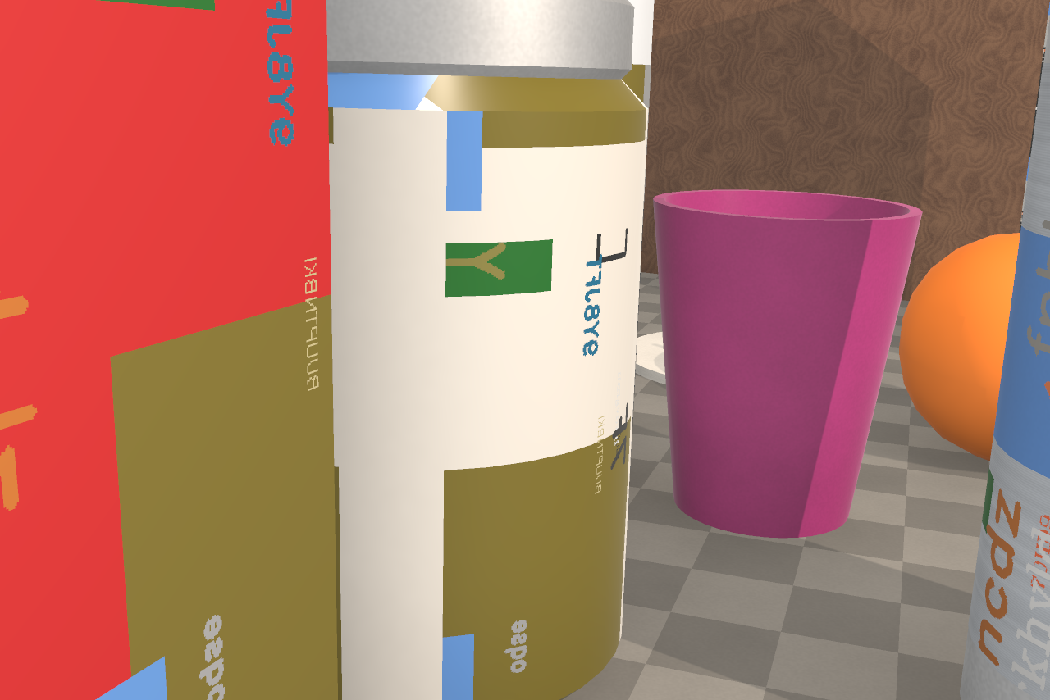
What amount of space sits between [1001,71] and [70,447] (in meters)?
0.579

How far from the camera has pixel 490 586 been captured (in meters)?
0.194

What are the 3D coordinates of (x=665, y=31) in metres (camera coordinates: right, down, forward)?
(0.083, -0.188, 0.659)

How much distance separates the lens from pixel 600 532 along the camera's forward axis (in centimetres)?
21.0

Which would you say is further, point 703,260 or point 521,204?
point 703,260

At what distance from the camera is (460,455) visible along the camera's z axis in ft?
0.613

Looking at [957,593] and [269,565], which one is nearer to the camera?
[269,565]

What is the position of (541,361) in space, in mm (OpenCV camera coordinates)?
(3, 2, 189)

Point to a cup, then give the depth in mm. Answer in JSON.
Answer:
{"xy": [775, 349], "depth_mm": 282}

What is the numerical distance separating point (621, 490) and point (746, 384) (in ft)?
0.270

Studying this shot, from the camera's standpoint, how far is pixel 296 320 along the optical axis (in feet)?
0.464

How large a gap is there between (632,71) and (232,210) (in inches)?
7.51

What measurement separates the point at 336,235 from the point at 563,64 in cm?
4.6

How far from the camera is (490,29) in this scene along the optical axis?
175mm

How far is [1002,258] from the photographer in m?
0.340

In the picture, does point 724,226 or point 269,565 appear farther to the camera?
point 724,226

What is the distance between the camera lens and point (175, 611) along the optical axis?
12.7 cm

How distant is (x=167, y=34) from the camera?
0.115 meters
